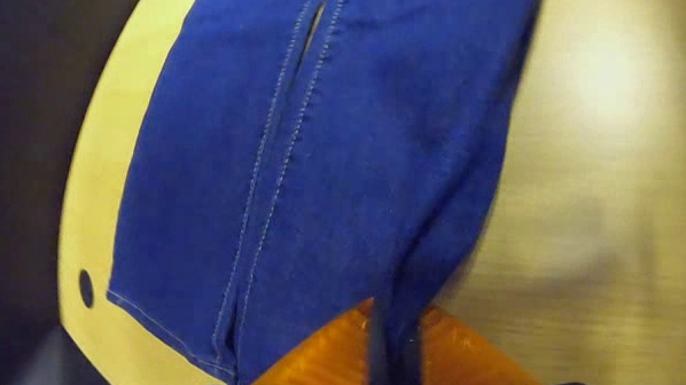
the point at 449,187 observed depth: 16.5 cm
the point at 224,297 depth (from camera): 21.3 cm
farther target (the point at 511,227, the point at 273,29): The point at 273,29
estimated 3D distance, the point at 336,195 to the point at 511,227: 8.7 cm
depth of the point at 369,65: 19.2 cm
